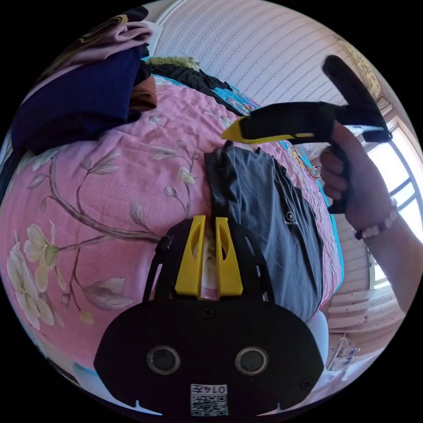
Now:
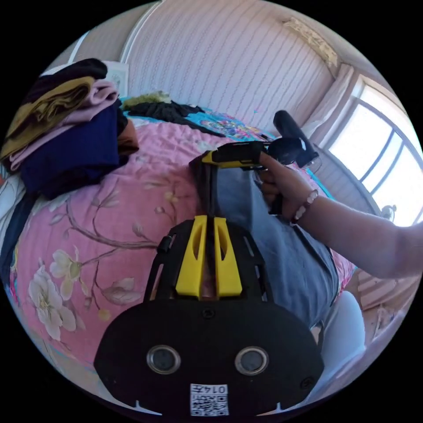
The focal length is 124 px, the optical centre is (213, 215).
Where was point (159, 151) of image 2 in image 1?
[179, 116]
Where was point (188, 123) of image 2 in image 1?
[214, 96]
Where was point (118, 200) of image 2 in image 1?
[116, 166]
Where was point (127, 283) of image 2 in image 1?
[115, 285]
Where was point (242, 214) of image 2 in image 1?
[260, 216]
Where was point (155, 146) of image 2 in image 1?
[175, 109]
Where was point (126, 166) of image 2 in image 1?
[135, 125]
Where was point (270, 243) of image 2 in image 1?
[279, 254]
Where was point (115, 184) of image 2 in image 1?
[116, 144]
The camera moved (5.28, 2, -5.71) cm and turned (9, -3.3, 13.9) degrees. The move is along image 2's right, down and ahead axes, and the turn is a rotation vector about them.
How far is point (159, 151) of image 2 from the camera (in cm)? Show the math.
In image 1: (179, 116)
Lens distortion: too large to triangulate
Estimated depth ≈ 40.0 cm
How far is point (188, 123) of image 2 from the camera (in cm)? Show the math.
In image 1: (214, 96)
Lens distortion: too large to triangulate
Estimated depth ≈ 74.0 cm
